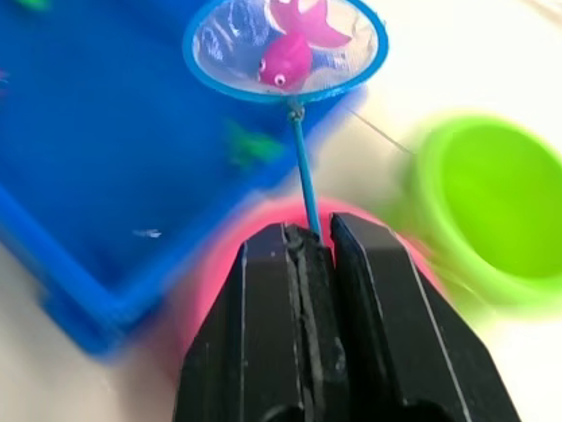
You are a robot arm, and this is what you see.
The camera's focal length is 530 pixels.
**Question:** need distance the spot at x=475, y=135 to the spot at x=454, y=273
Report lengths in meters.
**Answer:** The Euclidean distance from the spot at x=475, y=135 to the spot at x=454, y=273 measures 0.087 m.

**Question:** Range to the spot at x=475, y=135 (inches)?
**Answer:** The z-distance from the camera to the spot at x=475, y=135 is 11.7 in.

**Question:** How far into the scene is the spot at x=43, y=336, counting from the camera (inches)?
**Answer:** Seen from the camera, the spot at x=43, y=336 lies at a depth of 10.1 in.

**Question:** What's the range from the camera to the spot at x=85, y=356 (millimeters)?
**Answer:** The estimated depth of the spot at x=85, y=356 from the camera is 259 mm.

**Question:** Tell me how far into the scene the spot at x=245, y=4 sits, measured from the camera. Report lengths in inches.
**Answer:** The spot at x=245, y=4 lies at roughly 8.6 in from the camera.

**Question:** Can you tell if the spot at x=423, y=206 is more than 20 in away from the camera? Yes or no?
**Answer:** no

